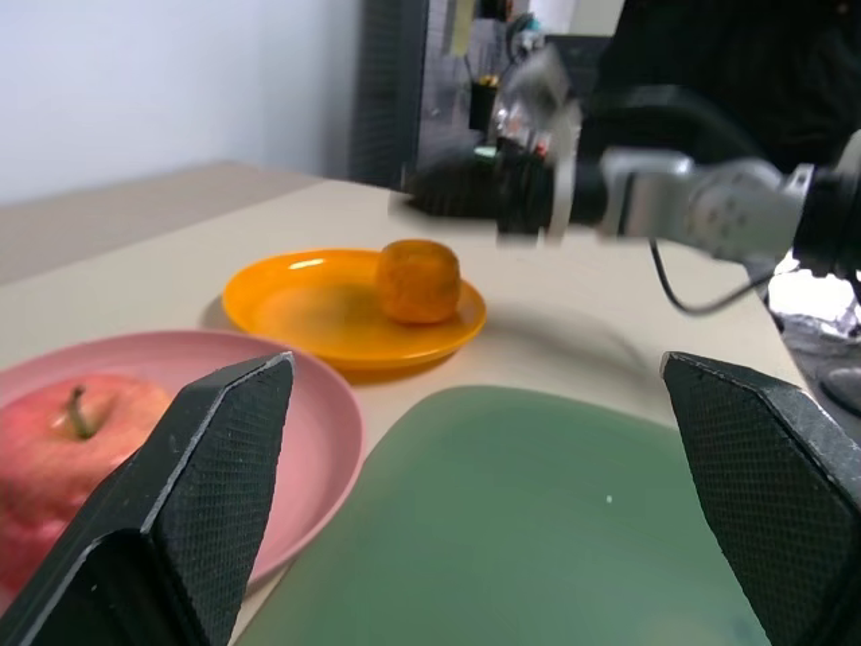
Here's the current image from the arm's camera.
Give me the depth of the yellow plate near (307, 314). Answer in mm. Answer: 410
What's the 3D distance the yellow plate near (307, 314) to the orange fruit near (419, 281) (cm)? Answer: 9.4
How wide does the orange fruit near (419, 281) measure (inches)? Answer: 2.5
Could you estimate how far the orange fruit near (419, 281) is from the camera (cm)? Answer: 38.2
